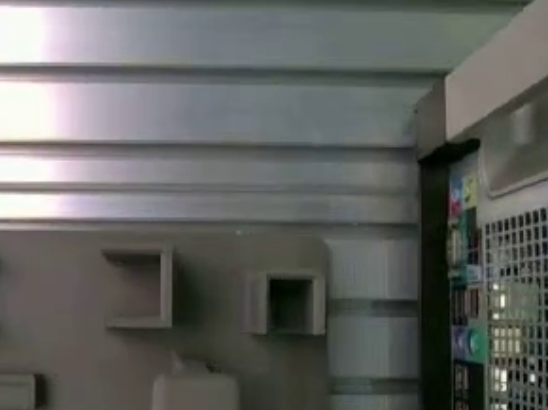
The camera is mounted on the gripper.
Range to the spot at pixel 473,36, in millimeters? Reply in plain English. Along the camera's viewing axis, the spot at pixel 473,36 is 416 millimeters out.
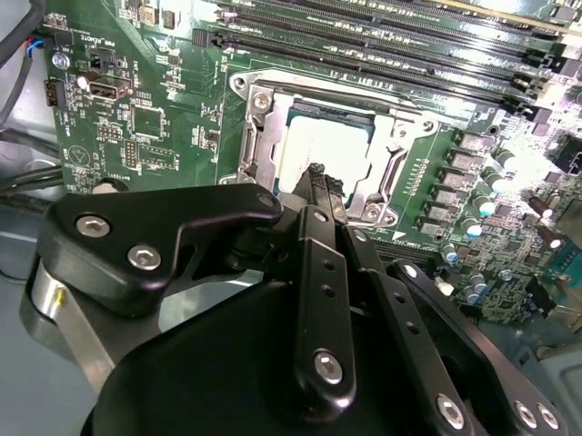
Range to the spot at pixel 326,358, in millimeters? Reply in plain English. Along the camera's viewing axis, the spot at pixel 326,358 is 64 millimeters out.
